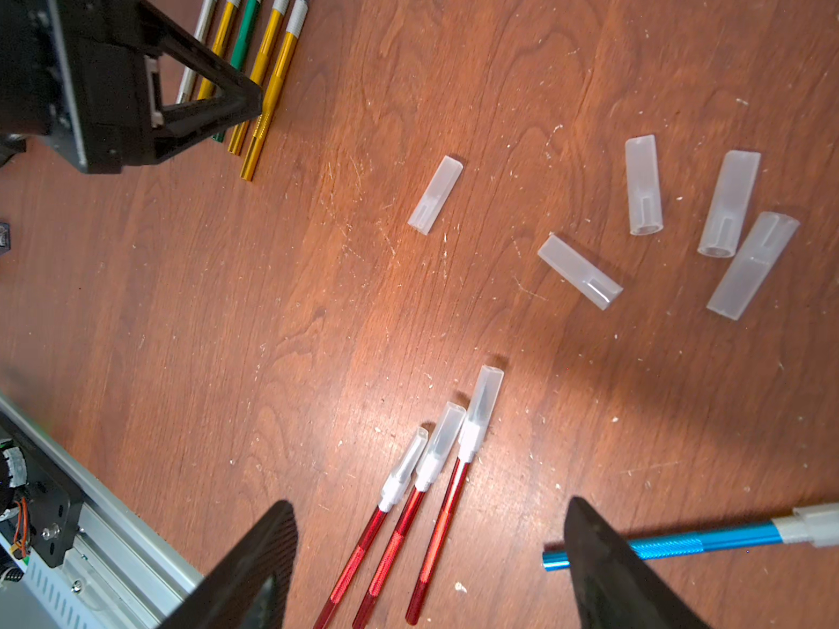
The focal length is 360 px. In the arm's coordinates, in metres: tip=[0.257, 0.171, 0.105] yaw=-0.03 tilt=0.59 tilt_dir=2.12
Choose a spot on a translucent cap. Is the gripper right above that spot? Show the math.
Translucent cap: at (490, 378)
Going straight down, the gripper lands at: (500, 424)
Offset right in the image ≈ -0.004 m
Offset up in the image ≈ 0.024 m
Image right, in the arm's axes = (cos(yaw), sin(yaw)) = (cos(-0.03), sin(-0.03)) = (1.000, -0.030)
Image up, in the arm's axes = (-sin(yaw), cos(yaw)) = (0.030, 1.000)
Move = offset right × image right + offset up × image up = -0.004 × (1.000, -0.030) + 0.024 × (0.030, 1.000) = (-0.003, 0.024) m
New position = tip + move = (0.257, 0.171) + (-0.003, 0.024) = (0.254, 0.195) m
Length of the move = √((-0.003)² + 0.024²) = 0.024 m
Lined up (within 0.02 m)? 0.024 ≥ 0.02, so no
